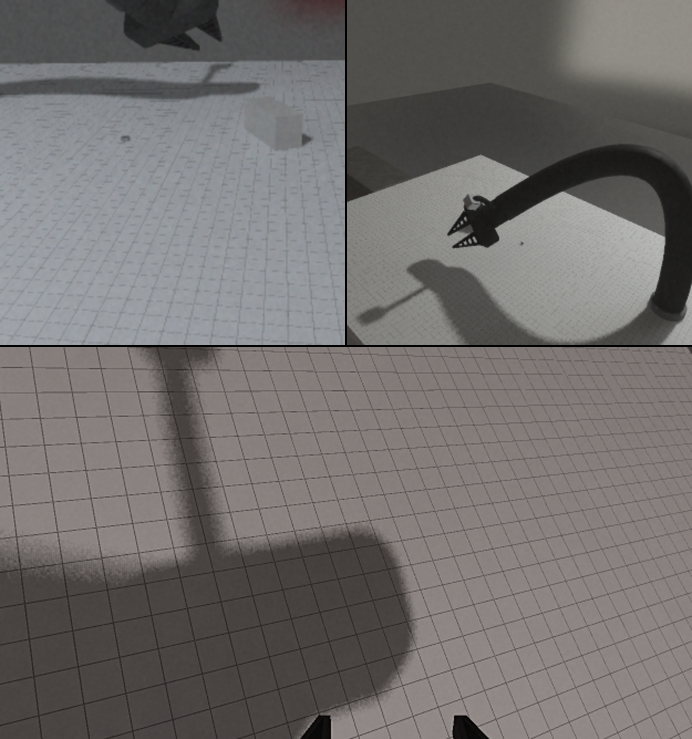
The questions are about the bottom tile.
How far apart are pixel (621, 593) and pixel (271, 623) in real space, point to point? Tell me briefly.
Straight-line distance, pixel (621, 593) to pixel (271, 623): 23.5 cm.
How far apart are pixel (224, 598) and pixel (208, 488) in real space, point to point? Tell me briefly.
Straight-line distance, pixel (224, 598) to pixel (208, 488): 5.8 cm.
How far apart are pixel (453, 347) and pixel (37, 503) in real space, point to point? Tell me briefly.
Straight-line distance, pixel (453, 347) to pixel (37, 503): 29.3 cm.
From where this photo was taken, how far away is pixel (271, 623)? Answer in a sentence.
The z-distance from the camera to pixel (271, 623) is 23.9 cm.
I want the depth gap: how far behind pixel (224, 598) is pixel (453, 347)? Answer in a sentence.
Pixel (453, 347) is more remote from the camera than pixel (224, 598) by 14.4 cm.
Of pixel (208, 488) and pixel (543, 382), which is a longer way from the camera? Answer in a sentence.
Of pixel (208, 488) and pixel (543, 382), the more remote from the camera is pixel (543, 382).
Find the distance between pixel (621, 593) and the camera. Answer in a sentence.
Pixel (621, 593) appears at a camera distance of 33.1 cm.
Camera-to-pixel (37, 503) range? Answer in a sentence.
The z-distance from the camera to pixel (37, 503) is 22.6 cm.
